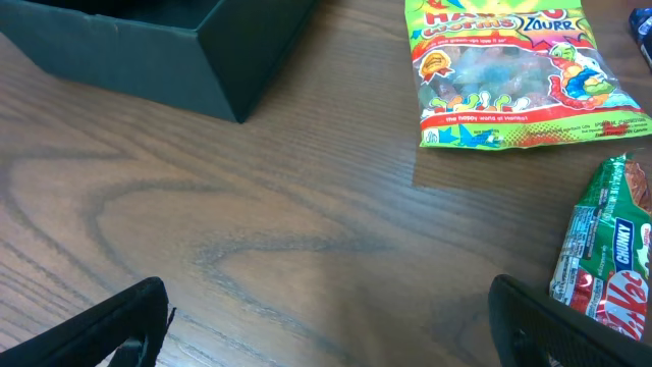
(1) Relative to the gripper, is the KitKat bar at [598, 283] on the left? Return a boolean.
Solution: False
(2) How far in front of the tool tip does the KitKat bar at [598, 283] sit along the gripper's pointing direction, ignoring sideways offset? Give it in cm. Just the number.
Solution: 5.0
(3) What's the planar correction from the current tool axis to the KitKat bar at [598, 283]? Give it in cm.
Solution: 13.0 to the right, then 3.7 down
